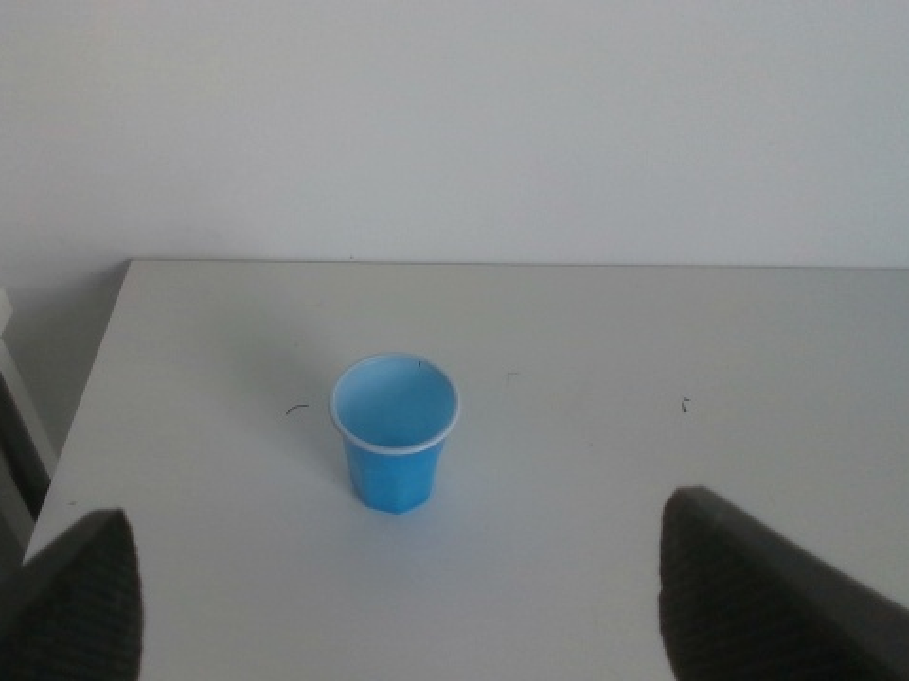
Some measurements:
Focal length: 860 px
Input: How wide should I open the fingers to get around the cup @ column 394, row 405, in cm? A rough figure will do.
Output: 6 centimetres
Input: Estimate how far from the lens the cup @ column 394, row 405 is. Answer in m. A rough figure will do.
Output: 0.51 metres
